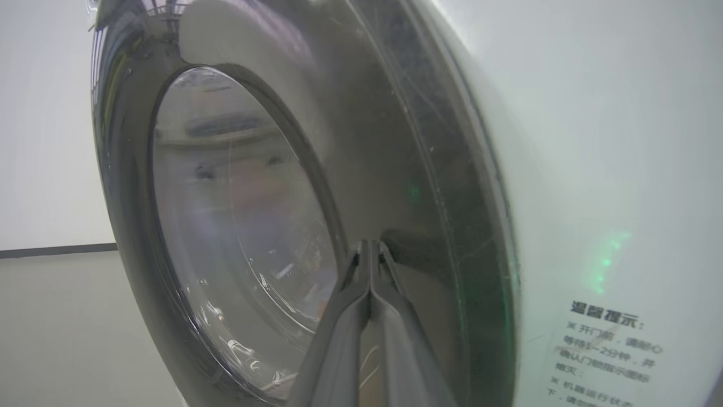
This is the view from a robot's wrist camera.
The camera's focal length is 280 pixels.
<question>Can you tell how far pixel column 660, row 267 is from the camera? Measure in centimeters. Answer in JSON.</question>
<answer>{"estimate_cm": 6.6}</answer>
<question>Tell me the distance from the camera to pixel column 659, row 66. Measure in centimeters. Answer in JSON.</question>
<answer>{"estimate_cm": 5.9}</answer>
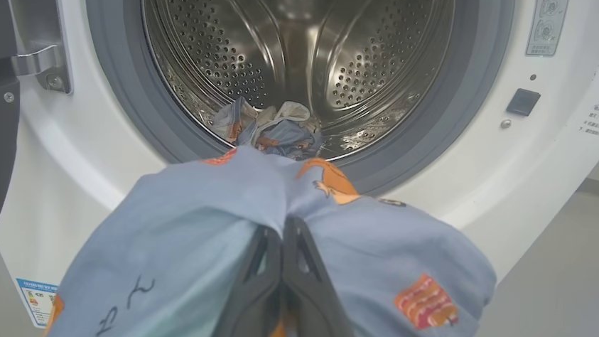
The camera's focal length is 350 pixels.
<question>Can you tell how far the gasket @ column 111, row 60 is from the camera? Measure in centimeters. Answer in JSON.</question>
<answer>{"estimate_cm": 26.4}</answer>
<question>Tell me the distance from the camera to pixel column 11, row 16. Measure in centimeters. Answer in JSON.</question>
<answer>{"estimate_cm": 21.2}</answer>
